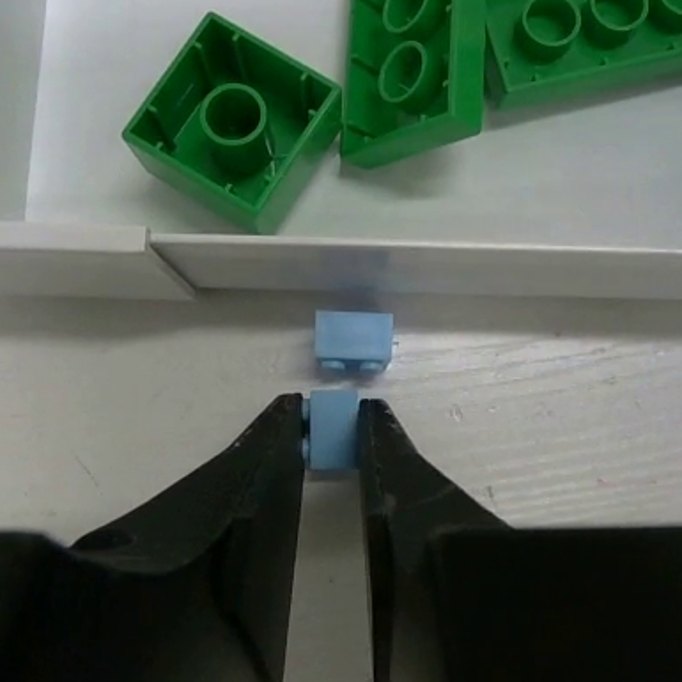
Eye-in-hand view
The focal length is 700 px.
To be level with the white tray at 619,195, the gripper must still advance 4.4 centimetres.
The side-to-side move that centers the gripper on the green brick at 236,124 is 2.1 centimetres to the left.
To reach the white tray at 619,195, the hand has to go right.
